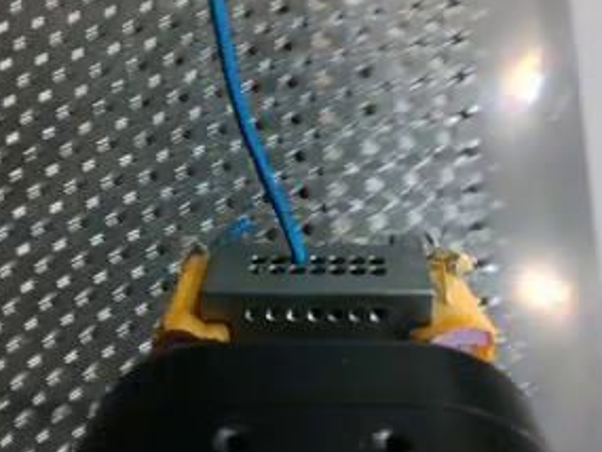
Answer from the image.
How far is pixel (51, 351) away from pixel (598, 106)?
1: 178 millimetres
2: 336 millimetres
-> 2
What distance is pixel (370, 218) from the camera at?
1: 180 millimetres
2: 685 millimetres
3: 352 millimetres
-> 3
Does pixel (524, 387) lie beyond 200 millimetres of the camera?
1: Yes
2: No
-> 1
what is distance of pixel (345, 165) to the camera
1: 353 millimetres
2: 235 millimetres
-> 1
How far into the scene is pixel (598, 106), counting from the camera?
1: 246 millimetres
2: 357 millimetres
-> 2
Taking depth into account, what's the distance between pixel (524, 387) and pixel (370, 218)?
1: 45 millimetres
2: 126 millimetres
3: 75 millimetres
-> 2
